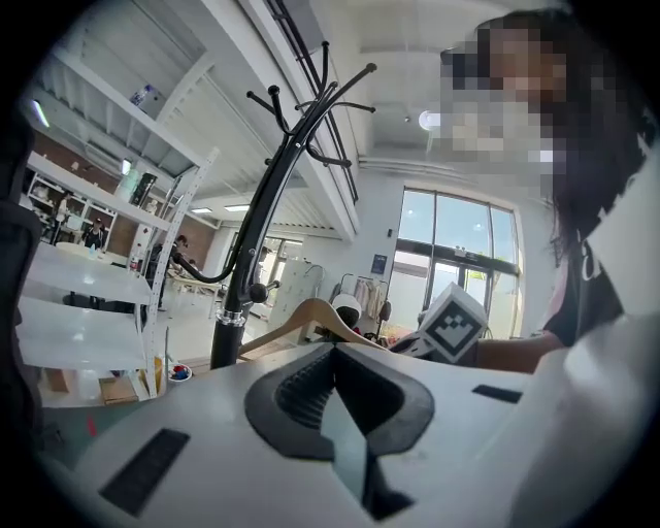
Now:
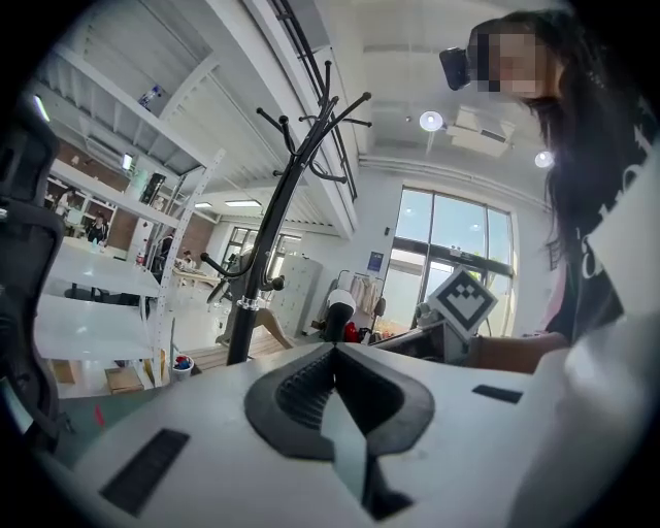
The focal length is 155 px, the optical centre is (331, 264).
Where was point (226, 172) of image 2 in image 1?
[225, 177]
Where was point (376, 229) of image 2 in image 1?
[379, 231]
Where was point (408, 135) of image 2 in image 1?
[408, 136]
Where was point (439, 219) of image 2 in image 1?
[442, 219]
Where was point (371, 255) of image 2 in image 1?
[375, 258]
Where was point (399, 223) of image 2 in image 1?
[402, 224]
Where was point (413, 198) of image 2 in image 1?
[414, 199]
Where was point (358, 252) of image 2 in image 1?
[361, 255]
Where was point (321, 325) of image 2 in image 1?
[324, 331]
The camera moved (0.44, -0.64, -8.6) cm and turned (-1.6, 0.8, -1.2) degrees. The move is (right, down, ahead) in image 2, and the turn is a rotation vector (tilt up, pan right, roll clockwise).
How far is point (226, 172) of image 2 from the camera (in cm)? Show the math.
Same point in image 1: (225, 177)
Lens distortion: too large to triangulate
Depth by eye ≈ 258.6 cm
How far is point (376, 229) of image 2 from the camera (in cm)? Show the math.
Same point in image 1: (379, 231)
Lens distortion: small
With the camera's turn undone = (379, 231) rotated by (1.6, -0.8, 1.2) degrees = (378, 228)
Disparity in x = 378 − 376 = 2 px, too small to triangulate
Depth by eye ≈ 375.0 cm
